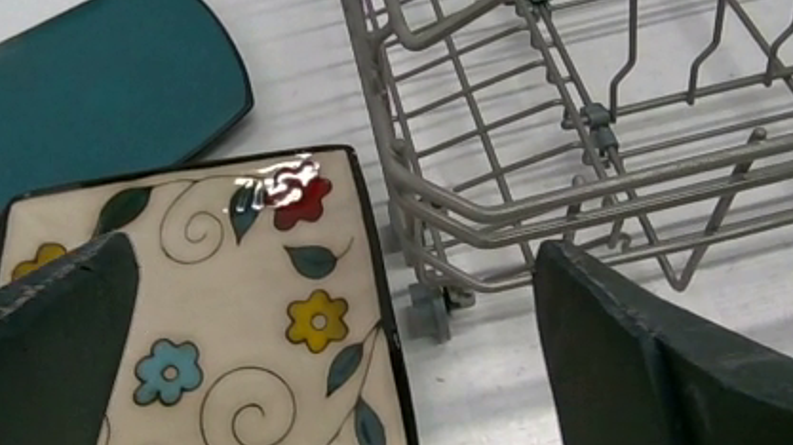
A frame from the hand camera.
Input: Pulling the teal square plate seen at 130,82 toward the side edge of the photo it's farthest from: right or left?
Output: Right
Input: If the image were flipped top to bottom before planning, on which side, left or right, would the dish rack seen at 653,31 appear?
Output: Right
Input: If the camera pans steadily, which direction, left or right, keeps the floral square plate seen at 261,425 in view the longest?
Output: Left
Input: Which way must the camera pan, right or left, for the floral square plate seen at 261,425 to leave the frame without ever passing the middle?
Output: Right
